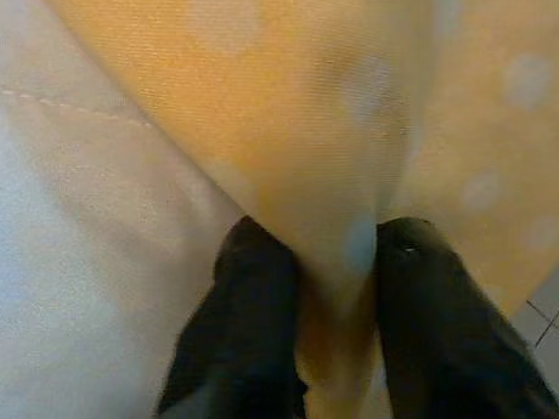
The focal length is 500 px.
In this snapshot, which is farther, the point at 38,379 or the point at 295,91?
the point at 38,379

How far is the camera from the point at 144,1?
66 millimetres

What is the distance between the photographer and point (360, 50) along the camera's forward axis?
0.222 ft

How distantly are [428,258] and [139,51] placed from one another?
5.0 centimetres

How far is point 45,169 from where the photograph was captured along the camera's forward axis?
0.282 ft

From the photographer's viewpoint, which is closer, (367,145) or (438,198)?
(367,145)

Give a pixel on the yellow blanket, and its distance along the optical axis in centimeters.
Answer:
[390, 94], 7.3 centimeters

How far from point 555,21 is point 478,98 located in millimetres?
21

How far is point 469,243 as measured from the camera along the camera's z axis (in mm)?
105

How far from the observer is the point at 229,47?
6.6cm

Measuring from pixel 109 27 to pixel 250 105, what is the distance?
0.074 feet

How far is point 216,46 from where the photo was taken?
6.6 centimetres

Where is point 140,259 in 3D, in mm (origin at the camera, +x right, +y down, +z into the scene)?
(-25, 9, 92)

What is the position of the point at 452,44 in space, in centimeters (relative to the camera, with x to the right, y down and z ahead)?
(3.1, -3.0, 8.7)

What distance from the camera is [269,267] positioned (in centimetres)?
7.0

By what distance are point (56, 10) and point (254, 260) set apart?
0.156 feet

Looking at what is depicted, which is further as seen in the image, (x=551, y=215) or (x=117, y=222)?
(x=551, y=215)

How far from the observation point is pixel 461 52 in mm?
89
